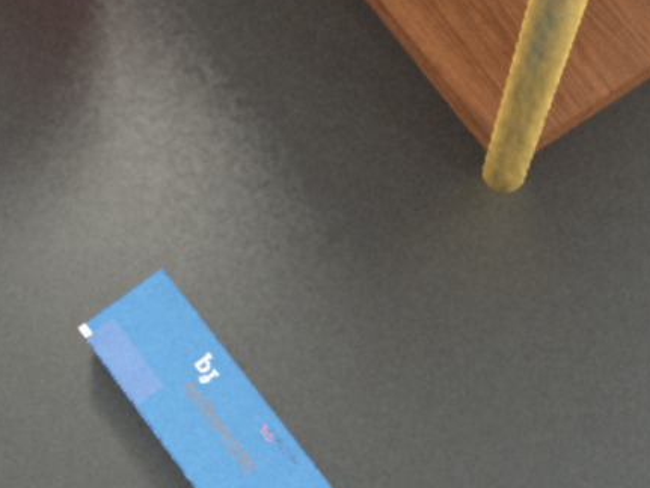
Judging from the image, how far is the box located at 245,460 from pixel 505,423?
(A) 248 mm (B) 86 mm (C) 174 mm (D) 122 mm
D
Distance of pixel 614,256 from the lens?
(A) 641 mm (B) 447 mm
A
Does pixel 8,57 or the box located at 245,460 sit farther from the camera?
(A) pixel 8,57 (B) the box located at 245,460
A
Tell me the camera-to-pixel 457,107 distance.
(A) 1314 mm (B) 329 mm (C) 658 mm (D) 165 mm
C
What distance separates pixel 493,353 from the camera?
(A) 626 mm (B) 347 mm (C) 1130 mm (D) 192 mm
A
